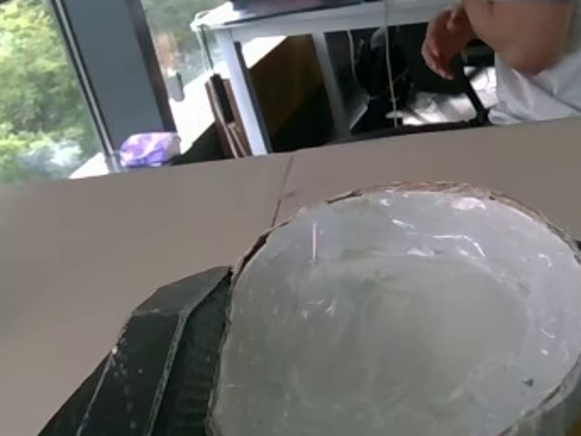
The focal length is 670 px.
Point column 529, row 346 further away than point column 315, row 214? no
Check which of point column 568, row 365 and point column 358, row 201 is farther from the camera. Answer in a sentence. Point column 358, row 201 lies farther out.
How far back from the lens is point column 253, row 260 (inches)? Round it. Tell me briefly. Maybe 4 inches.
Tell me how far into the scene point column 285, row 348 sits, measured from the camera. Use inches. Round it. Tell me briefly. Roughly 3 inches.
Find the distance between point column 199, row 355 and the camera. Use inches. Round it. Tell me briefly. 3 inches, roughly.
